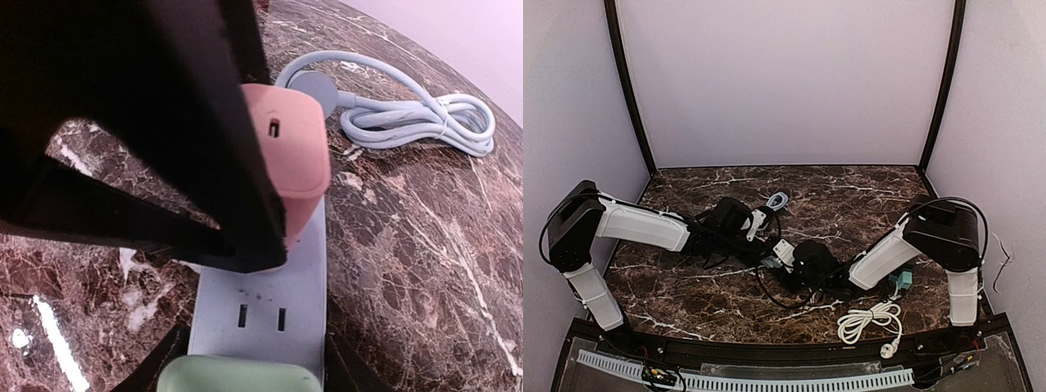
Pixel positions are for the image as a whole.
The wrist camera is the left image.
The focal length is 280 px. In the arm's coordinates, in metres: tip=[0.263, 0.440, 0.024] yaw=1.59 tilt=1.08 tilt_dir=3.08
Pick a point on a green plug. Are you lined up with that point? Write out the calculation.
Green plug: pixel (237, 377)
Spot straight below the gripper: (255, 338)
Error right in the picture ~ -0.008 m
Error up in the picture ~ -0.015 m
Picture right, in the arm's axes = (cos(yaw), sin(yaw)) = (cos(1.59), sin(1.59)) = (-0.019, 1.000)
Picture up, in the arm's axes = (-sin(yaw), cos(yaw)) = (-1.000, -0.019)
Move = error right * picture right + error up * picture up = -0.008 * (-0.019, 1.000) + (-0.015) * (-1.000, -0.019) = (0.015, -0.008) m
New position = tip + move = (0.263, 0.440) + (0.015, -0.008) = (0.278, 0.432) m
Length of the move = sqrt(0.015**2 + (-0.008)**2) = 0.017 m
Lined up (within 0.02 m)? 0.017 < 0.02, so yes
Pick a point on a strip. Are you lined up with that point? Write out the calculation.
Strip: pixel (261, 299)
Spot straight below the gripper: (255, 338)
Error right in the picture ~ 0.000 m
Error up in the picture ~ 0.011 m
Picture right, in the arm's axes = (cos(yaw), sin(yaw)) = (cos(1.59), sin(1.59)) = (-0.019, 1.000)
Picture up, in the arm's axes = (-sin(yaw), cos(yaw)) = (-1.000, -0.019)
Move = error right * picture right + error up * picture up = 0.000 * (-0.019, 1.000) + 0.011 * (-1.000, -0.019) = (-0.011, 0.000) m
New position = tip + move = (0.263, 0.440) + (-0.011, 0.000) = (0.252, 0.440) m
Length of the move = sqrt((-0.011)**2 + 0.000**2) = 0.011 m
Lined up (within 0.02 m)? 0.011 < 0.02, so yes
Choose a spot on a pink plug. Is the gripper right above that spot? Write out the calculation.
Pink plug: pixel (295, 146)
Spot straight below the gripper: (255, 338)
Error right in the picture ~ 0.002 m
Error up in the picture ~ 0.034 m
Picture right, in the arm's axes = (cos(yaw), sin(yaw)) = (cos(1.59), sin(1.59)) = (-0.019, 1.000)
Picture up, in the arm's axes = (-sin(yaw), cos(yaw)) = (-1.000, -0.019)
Move = error right * picture right + error up * picture up = 0.002 * (-0.019, 1.000) + 0.034 * (-1.000, -0.019) = (-0.034, 0.001) m
New position = tip + move = (0.263, 0.440) + (-0.034, 0.001) = (0.229, 0.441) m
Length of the move = sqrt((-0.034)**2 + 0.001**2) = 0.034 m
Lined up (within 0.02 m)? 0.034 >= 0.02, so no
